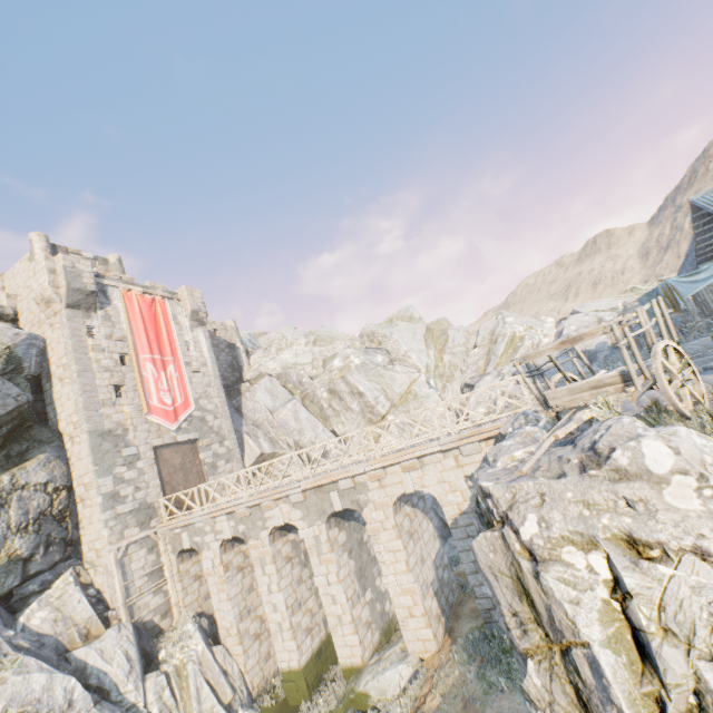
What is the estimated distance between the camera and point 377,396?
31.4 metres

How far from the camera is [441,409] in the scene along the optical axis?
30.6m

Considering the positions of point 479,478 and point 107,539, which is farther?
point 107,539

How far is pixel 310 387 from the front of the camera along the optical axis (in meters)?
33.3

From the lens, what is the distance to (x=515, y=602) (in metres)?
3.89

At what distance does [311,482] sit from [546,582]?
39.7 ft

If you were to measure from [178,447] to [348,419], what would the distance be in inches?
556

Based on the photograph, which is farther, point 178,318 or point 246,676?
point 178,318

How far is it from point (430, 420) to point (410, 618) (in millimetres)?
18519

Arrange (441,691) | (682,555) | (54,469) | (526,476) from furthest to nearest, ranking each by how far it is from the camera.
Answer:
(54,469)
(441,691)
(526,476)
(682,555)

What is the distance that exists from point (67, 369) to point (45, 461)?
4.43 metres

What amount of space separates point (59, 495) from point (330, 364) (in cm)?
2190

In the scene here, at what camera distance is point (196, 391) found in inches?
918

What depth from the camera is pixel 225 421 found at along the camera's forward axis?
2444cm

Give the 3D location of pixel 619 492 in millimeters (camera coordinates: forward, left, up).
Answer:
(3053, -2256, -1169)

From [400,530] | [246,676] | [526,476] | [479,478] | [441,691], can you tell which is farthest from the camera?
[246,676]

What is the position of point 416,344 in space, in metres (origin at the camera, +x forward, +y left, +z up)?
(35.28, -5.90, 1.16)

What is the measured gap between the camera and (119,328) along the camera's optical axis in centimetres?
2033

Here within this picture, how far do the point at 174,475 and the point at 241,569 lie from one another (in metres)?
6.59

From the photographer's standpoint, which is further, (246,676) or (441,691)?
(246,676)

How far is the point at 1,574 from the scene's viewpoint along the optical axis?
13500 millimetres

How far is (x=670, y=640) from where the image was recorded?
8.16ft

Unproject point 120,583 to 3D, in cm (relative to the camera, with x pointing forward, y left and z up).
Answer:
(1561, 1032, -993)
